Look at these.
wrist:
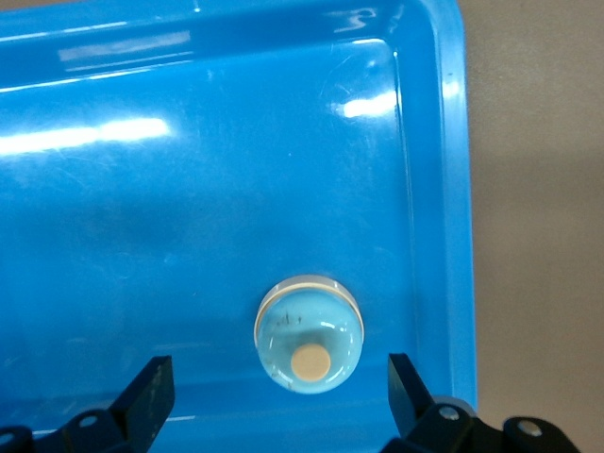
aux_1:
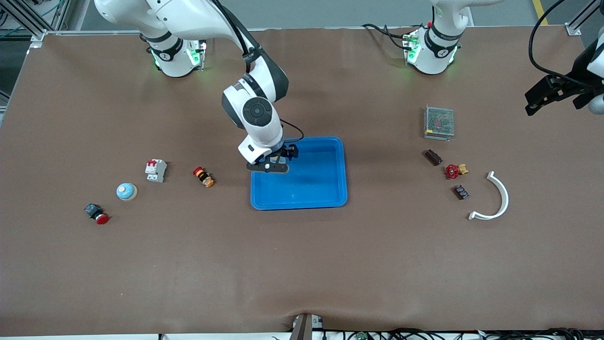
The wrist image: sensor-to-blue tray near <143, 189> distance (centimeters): 21
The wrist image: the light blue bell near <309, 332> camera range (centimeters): 19
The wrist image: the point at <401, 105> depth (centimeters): 20
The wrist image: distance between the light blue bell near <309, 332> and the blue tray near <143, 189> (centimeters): 12
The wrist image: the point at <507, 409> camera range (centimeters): 24
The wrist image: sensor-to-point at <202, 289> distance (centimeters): 22
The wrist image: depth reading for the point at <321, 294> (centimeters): 20
